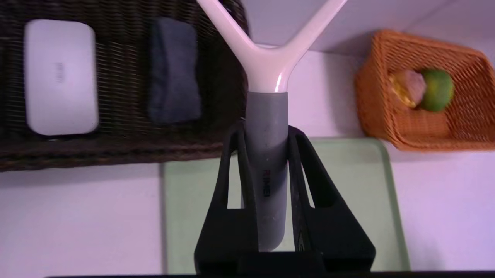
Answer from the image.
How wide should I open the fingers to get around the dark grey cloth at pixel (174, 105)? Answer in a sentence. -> The estimated width of the dark grey cloth at pixel (174, 105) is 50 millimeters.
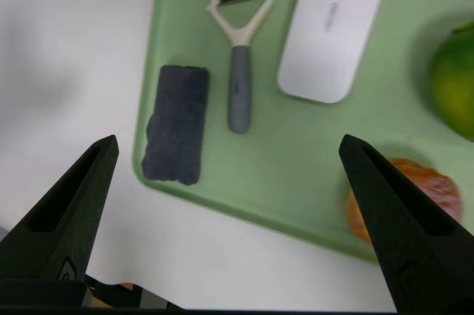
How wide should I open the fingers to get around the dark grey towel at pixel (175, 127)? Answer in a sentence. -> The estimated width of the dark grey towel at pixel (175, 127) is 56 millimeters.
